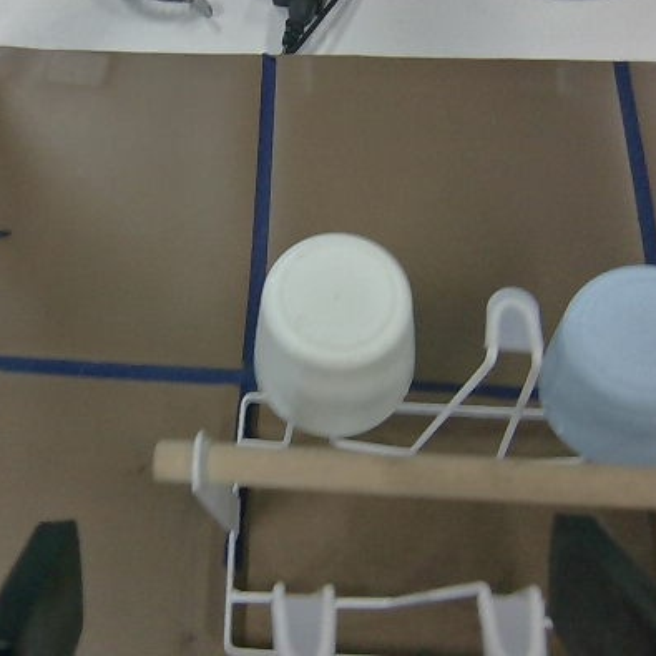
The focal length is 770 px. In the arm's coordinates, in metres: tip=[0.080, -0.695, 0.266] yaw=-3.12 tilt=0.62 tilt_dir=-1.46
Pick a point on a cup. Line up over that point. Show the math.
Cup: pixel (334, 341)
Going straight down, the gripper lands at: (315, 588)
Error right in the picture ≈ 0.012 m
Error up in the picture ≈ 0.085 m
Picture right, in the arm's axes = (cos(yaw), sin(yaw)) = (cos(-3.12), sin(-3.12)) = (-1.000, -0.022)
Picture up, in the arm's axes = (-sin(yaw), cos(yaw)) = (0.022, -1.000)
Move = error right · picture right + error up · picture up = 0.012 · (-1.000, -0.022) + 0.085 · (0.022, -1.000) = (-0.010, -0.085) m
Goal = tip + move = (0.080, -0.695) + (-0.010, -0.085) = (0.070, -0.780) m
Distance to move = √((-0.010)² + (-0.085)²) = 0.086 m
Lined up before moving (within 0.02 m)? 0.086 ≥ 0.02, so no
